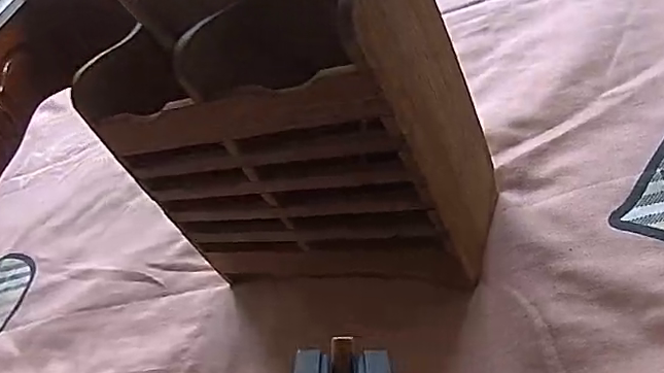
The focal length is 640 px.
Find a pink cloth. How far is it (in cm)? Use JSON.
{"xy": [649, 369], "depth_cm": 19.9}
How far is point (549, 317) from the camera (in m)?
0.236
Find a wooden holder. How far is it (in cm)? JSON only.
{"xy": [306, 132], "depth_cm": 23.0}
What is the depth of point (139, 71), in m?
0.280
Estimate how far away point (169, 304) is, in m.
0.344
